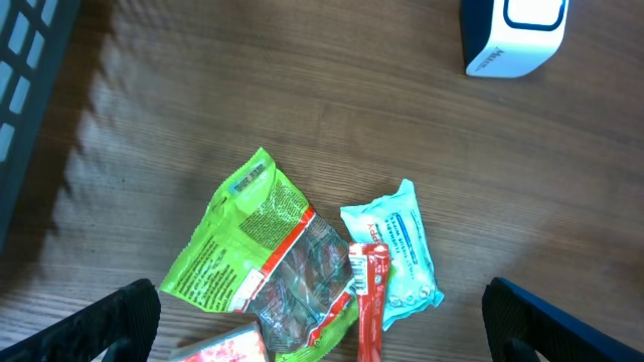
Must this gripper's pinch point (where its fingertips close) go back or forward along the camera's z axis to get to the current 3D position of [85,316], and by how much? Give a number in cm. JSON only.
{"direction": "back", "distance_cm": 2.5}

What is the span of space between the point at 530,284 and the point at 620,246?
0.138m

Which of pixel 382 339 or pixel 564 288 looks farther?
pixel 564 288

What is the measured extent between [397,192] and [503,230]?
14.1cm

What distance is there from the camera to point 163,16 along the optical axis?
0.317 meters

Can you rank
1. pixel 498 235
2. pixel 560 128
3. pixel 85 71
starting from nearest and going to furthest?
pixel 85 71 → pixel 498 235 → pixel 560 128

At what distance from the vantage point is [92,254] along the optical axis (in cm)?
27.6

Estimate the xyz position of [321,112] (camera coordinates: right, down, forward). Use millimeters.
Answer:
(-2, -72, 336)

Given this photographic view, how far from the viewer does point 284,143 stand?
1.063 feet

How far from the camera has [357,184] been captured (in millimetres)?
334

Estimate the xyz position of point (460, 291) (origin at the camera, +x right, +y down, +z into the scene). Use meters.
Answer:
(0.144, 0.115, 0.341)

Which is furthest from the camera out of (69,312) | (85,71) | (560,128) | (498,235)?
(560,128)

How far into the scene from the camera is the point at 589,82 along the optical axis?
417 millimetres

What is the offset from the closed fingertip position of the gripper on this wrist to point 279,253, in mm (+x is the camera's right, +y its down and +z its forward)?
(-35, 26, 175)

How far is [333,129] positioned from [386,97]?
72 millimetres

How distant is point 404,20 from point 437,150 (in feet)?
0.506

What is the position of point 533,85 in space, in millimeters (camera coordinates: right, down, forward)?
(259, -118, 398)

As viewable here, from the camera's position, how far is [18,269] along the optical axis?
26.4cm

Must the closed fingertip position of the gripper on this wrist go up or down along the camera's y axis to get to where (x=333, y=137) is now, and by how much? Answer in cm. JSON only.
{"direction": "up", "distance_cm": 8.0}

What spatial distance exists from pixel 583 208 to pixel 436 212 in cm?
19.6

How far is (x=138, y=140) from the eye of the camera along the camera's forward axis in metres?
0.297

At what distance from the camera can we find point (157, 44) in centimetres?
31.2

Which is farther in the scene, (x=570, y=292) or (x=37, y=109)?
(x=570, y=292)

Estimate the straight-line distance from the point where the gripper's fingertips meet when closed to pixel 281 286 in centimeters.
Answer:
18.1

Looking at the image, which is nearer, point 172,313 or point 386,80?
point 172,313

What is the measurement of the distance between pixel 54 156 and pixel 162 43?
140 mm

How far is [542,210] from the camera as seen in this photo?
37.6cm
